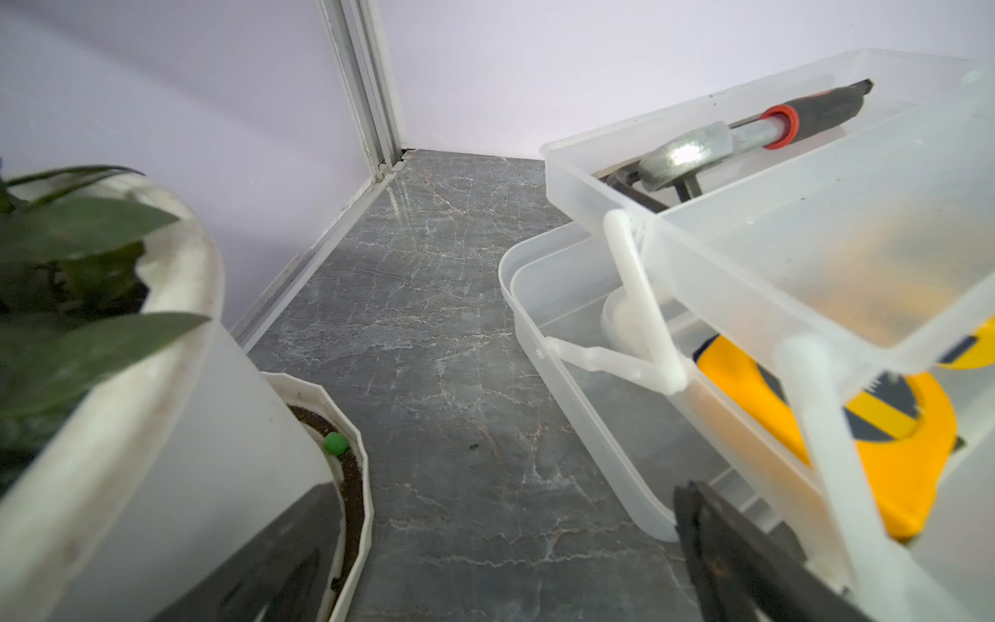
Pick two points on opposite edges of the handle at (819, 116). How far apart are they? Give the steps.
Real size ≈ 1.6 cm
Edge pixels: (811, 95), (824, 130)
Size in pixels = √((824 − 811)² + (130 − 95)²) = 37 px
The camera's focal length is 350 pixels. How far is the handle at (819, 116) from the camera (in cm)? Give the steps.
Depth = focal length × real size ÷ size in pixels = 350 × 1.6 ÷ 37 = 15.1 cm
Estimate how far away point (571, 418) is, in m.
0.19
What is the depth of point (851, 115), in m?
0.17
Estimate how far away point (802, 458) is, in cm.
9.3
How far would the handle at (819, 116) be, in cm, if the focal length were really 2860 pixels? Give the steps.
Depth = focal length × real size ÷ size in pixels = 2860 × 1.6 ÷ 37 = 123.7 cm
